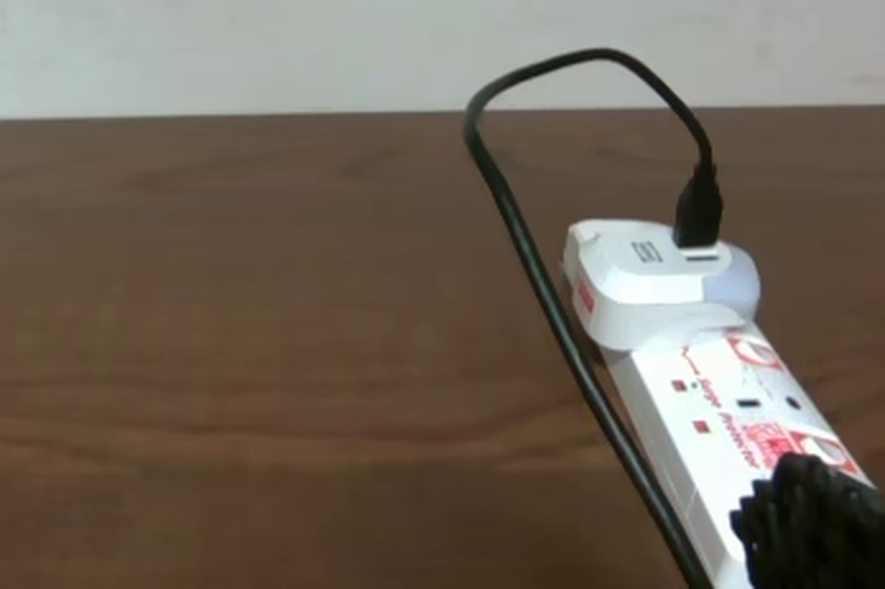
Input: Please estimate the fingertips' distance from the white adapter at pixel <720, 409>. (in centimeters) A rough figure will do.
Output: 26 centimeters
